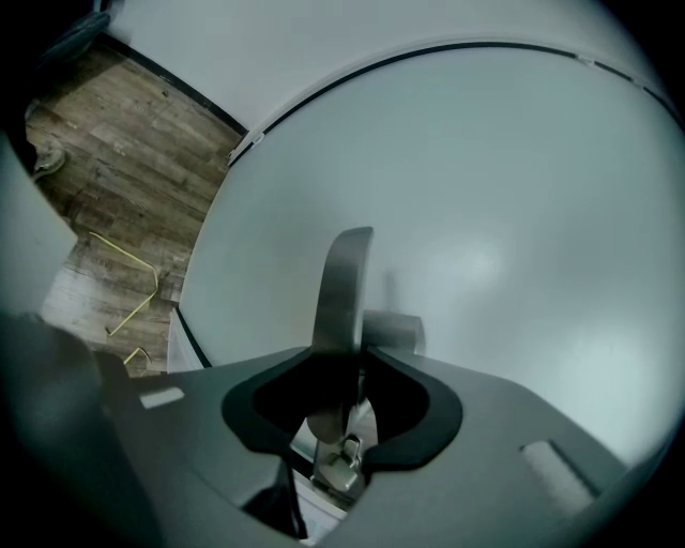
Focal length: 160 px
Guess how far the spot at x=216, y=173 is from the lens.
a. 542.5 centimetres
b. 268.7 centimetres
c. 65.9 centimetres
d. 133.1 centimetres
c
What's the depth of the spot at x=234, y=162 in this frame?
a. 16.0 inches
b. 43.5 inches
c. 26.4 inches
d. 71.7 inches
c
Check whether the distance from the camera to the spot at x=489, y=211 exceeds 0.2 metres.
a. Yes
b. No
b
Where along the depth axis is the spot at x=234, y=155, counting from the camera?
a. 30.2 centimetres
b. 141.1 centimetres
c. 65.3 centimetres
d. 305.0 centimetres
c
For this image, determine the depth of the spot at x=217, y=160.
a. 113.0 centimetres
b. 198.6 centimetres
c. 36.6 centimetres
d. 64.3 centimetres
d
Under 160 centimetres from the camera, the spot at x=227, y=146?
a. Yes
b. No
a
